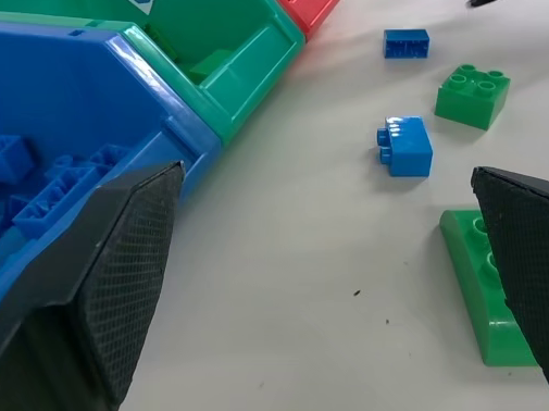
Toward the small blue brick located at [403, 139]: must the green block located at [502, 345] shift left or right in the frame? left
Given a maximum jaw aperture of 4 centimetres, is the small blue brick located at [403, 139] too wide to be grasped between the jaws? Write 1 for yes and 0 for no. 0
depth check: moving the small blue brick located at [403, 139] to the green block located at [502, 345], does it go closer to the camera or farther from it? closer
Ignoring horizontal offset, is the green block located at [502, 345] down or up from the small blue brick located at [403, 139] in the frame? down
